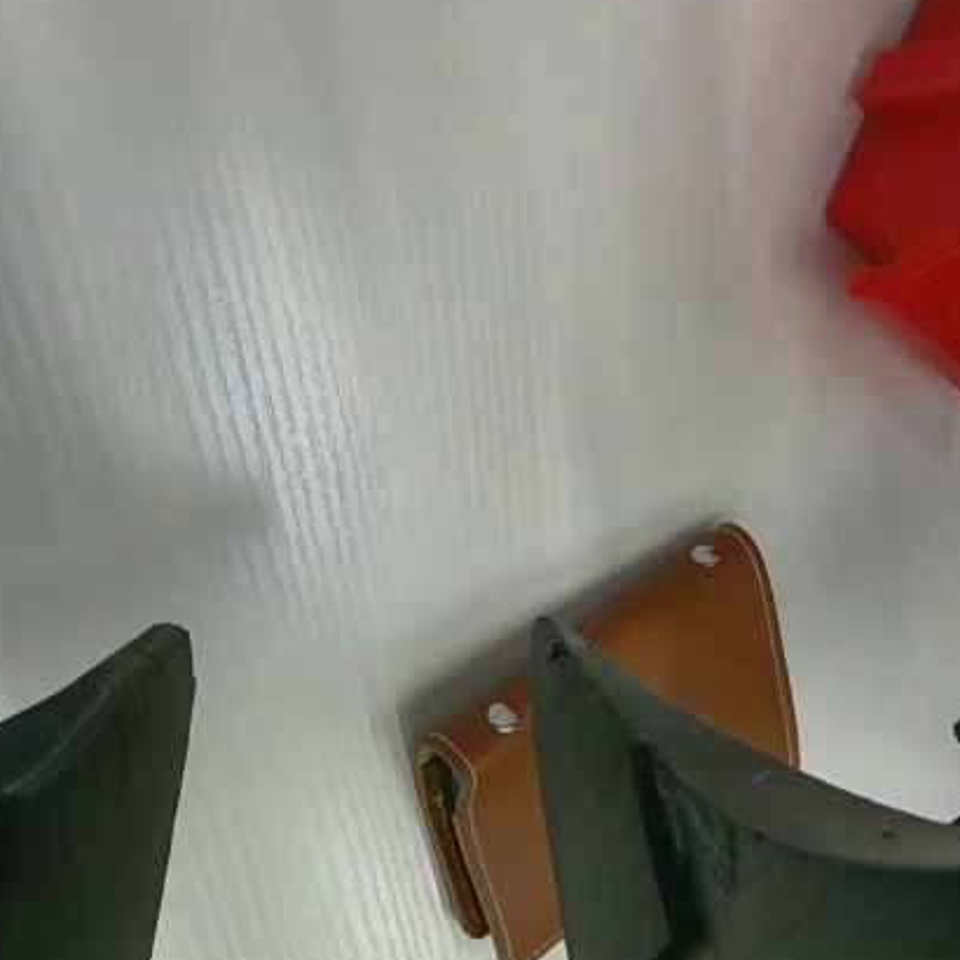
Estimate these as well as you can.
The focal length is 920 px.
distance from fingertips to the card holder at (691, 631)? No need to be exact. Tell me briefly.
From the end effector fingertips to the card holder at (691, 631) it is 12 centimeters.
